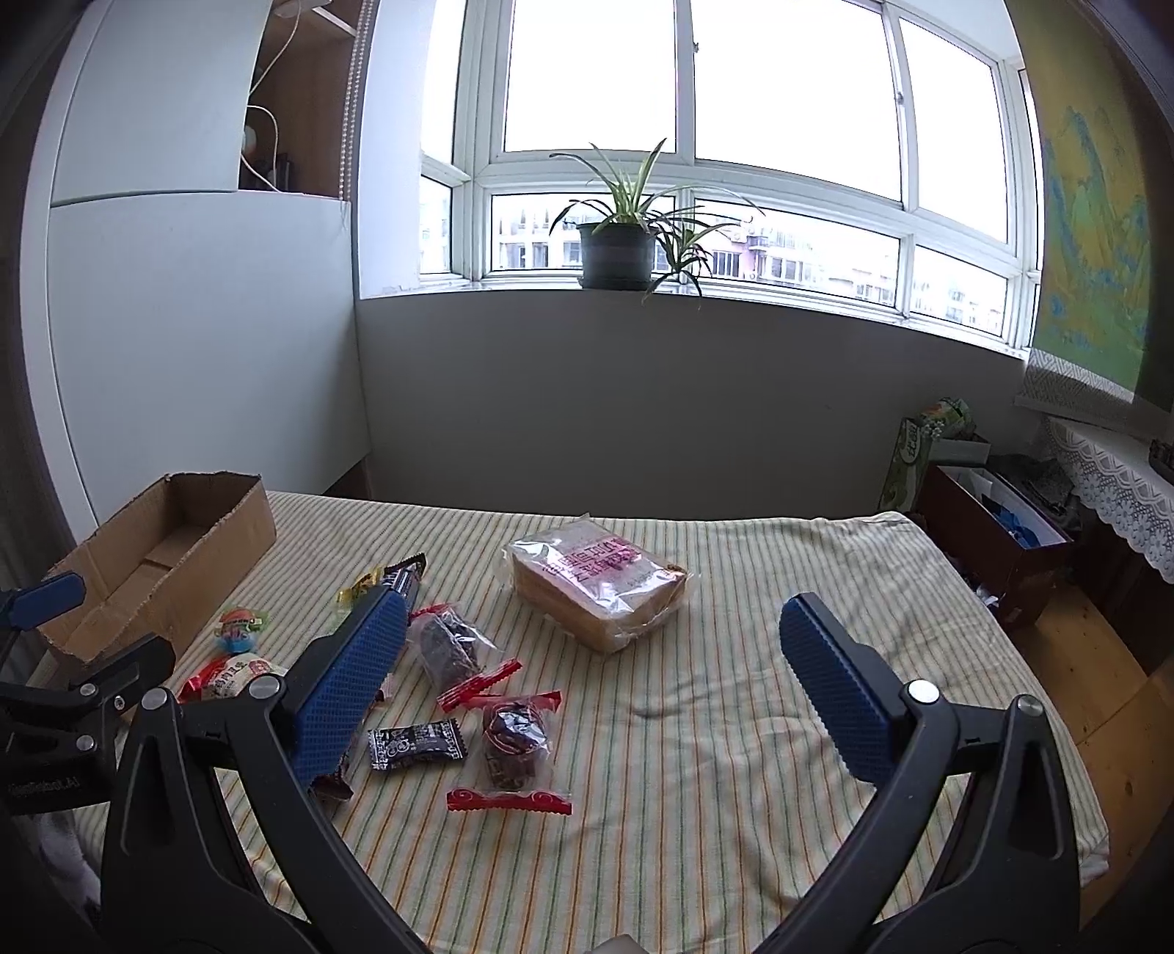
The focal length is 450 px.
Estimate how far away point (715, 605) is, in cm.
28.2
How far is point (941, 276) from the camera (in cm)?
111.6
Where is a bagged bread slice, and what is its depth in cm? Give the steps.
Pixel: (588, 577)
Edge pixels: (511, 542), (662, 621)
Size in pixels = √((662 − 511)² + (621 − 542)²) = 170 px
True size ≈ 10.8 cm
Depth = focal length × true size ÷ size in pixels = 450 × 10.8 ÷ 170 = 28.6 cm
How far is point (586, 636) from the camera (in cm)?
24.7
